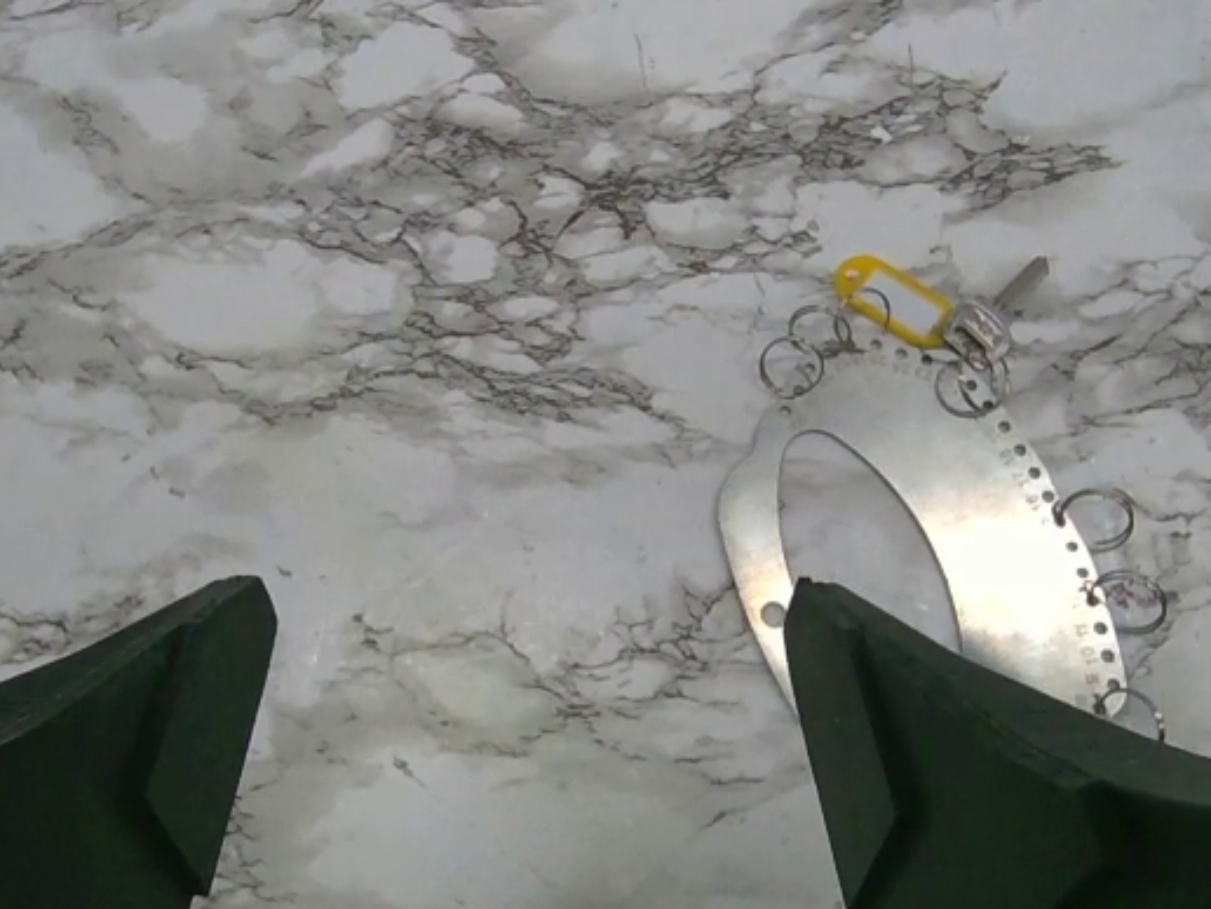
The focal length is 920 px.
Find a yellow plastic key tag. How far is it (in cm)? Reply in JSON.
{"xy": [876, 287], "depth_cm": 35.0}
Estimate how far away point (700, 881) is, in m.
0.30
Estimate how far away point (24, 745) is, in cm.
8.5
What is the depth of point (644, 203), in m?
0.36
